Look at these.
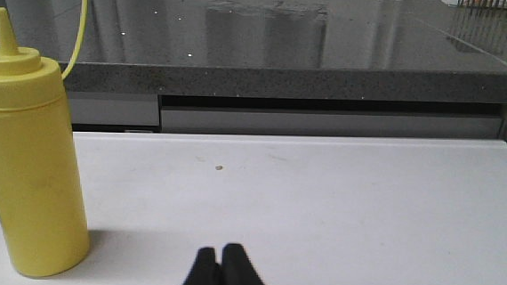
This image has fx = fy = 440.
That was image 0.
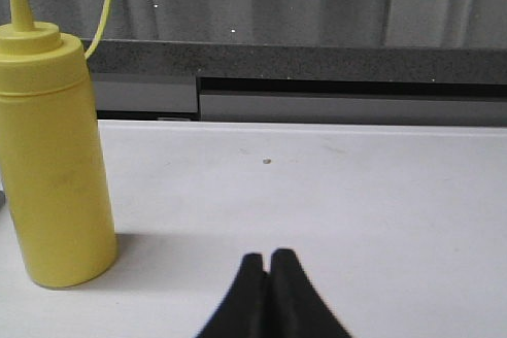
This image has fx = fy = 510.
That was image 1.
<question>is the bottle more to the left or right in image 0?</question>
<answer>left</answer>
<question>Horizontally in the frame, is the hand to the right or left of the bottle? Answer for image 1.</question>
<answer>right</answer>
